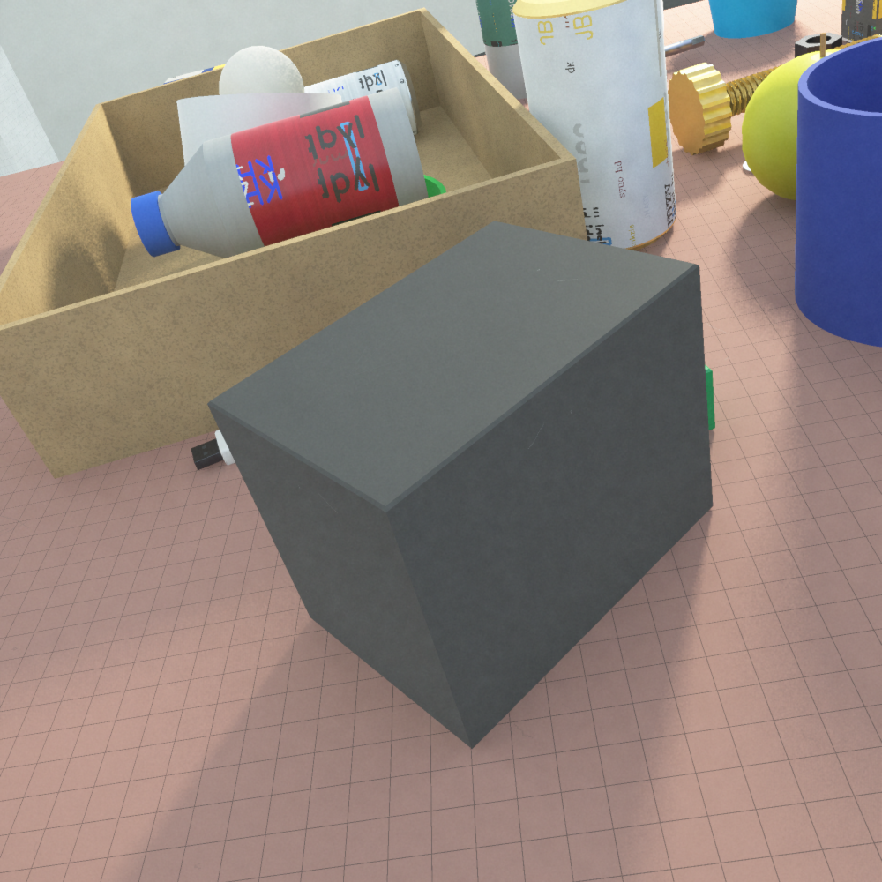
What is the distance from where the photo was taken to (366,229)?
357 mm

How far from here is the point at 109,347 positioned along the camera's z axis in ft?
1.20

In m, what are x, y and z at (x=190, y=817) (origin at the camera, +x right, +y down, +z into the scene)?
(-0.070, 0.105, 0.243)

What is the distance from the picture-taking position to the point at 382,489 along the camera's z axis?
190mm

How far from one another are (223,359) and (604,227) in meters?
0.20

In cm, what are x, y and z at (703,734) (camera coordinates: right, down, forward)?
(6.8, 7.6, 22.7)

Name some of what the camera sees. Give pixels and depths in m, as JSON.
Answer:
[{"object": "bottle", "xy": [287, 180], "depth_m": 0.408}]

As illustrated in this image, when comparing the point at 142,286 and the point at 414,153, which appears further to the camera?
the point at 414,153

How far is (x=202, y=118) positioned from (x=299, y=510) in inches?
12.73

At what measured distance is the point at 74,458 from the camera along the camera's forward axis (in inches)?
15.49

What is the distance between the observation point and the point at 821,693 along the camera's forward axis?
8.98 inches

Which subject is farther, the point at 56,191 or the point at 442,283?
the point at 56,191

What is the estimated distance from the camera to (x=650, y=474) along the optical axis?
254 mm

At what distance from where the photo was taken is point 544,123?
41.2cm

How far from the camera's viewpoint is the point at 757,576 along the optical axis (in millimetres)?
263

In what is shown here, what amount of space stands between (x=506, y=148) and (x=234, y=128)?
0.484ft

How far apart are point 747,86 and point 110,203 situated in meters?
0.42

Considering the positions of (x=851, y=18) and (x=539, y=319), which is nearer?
(x=539, y=319)
